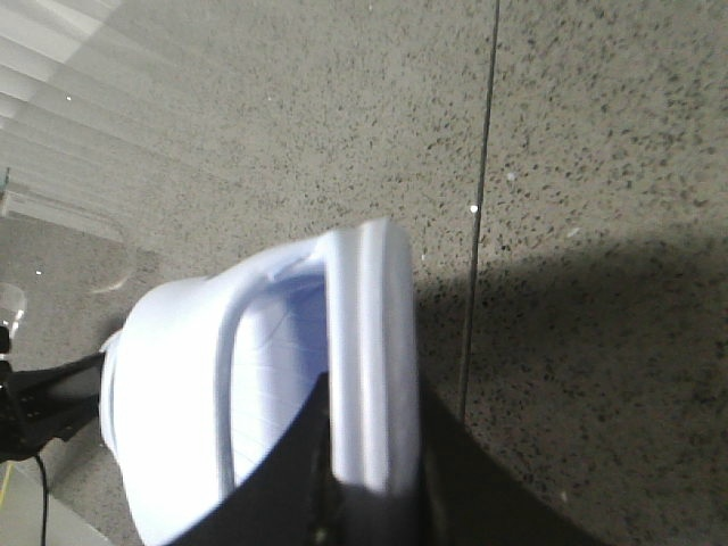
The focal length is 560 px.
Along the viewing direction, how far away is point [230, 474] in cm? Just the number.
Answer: 13.7
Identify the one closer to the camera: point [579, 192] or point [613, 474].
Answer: point [613, 474]
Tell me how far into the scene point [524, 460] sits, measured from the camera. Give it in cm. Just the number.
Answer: 20.1
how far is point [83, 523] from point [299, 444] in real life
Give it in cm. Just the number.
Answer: 43.8
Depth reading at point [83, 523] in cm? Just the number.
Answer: 43.1
